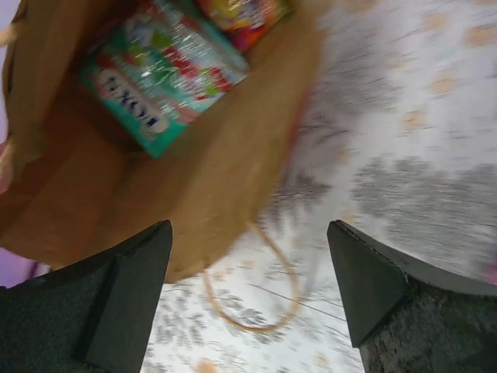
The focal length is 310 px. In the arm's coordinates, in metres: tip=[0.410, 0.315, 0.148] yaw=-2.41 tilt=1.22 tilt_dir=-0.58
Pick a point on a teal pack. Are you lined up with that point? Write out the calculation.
Teal pack: at (163, 67)
Where the gripper would land if lowered straight down: (344, 246)
Error right in the picture ≈ -0.163 m
Error up in the picture ≈ 0.202 m
Picture right, in the arm's axes = (cos(yaw), sin(yaw)) = (cos(-2.41), sin(-2.41)) = (-0.744, -0.668)
Picture up, in the arm's axes = (-sin(yaw), cos(yaw)) = (0.668, -0.744)
Move = error right × picture right + error up × picture up = -0.163 × (-0.744, -0.668) + 0.202 × (0.668, -0.744) = (0.256, -0.041) m
New position = tip + move = (0.410, 0.315) + (0.256, -0.041) = (0.666, 0.274) m
Distance to move = √(0.256² + (-0.041)²) = 0.259 m
Lined up (within 0.02 m)? 0.259 ≥ 0.02, so no
